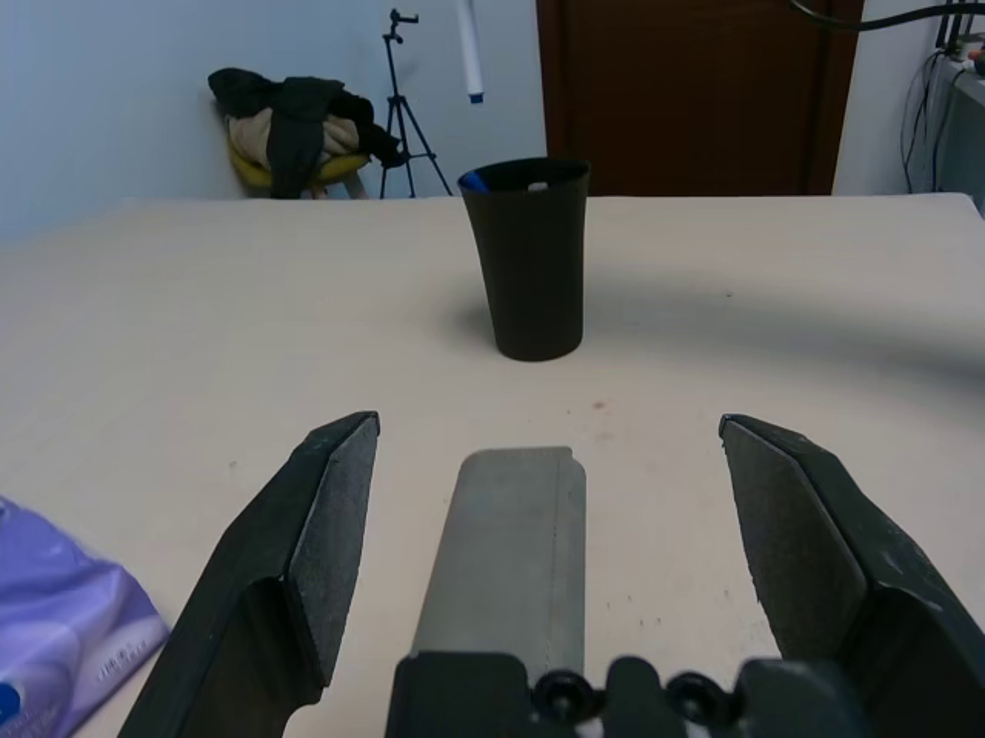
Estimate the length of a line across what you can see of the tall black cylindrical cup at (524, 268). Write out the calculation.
Actual span ≈ 13.0 cm
Edges: (524, 160), (524, 360)
Span in pixels = 360 - 160 = 200 px
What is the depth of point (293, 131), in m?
1.486
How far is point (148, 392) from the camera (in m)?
0.424
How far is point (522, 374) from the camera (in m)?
0.383
